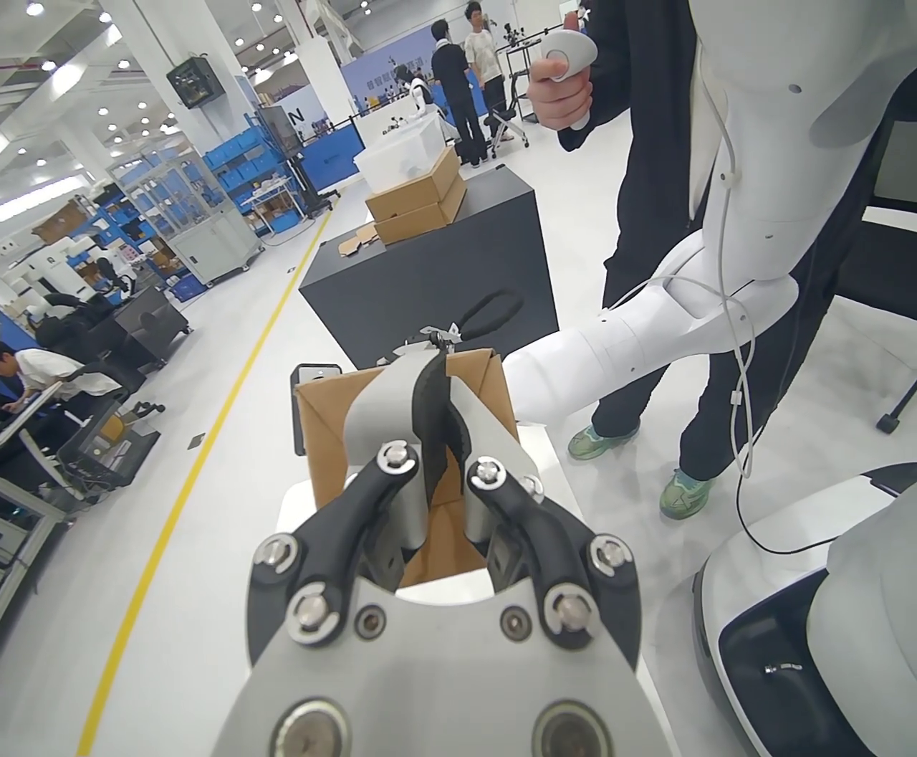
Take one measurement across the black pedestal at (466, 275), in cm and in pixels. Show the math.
Actual size ≈ 70.5 cm
Opposite edges: (332, 334), (543, 242)
Apparent size = √((543 − 332)² + (334 − 242)²) = 230 px
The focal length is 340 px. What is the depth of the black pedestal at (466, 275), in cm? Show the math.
Distance from the camera = focal length × actual size ÷ apparent size = 340 × 70.5 ÷ 230 = 104.2 cm
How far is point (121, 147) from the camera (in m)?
4.83
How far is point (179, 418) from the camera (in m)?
2.63
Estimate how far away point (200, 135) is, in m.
4.52
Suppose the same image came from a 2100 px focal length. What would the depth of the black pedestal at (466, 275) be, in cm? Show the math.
Distance from the camera = focal length × actual size ÷ apparent size = 2100 × 70.5 ÷ 230 = 643.7 cm
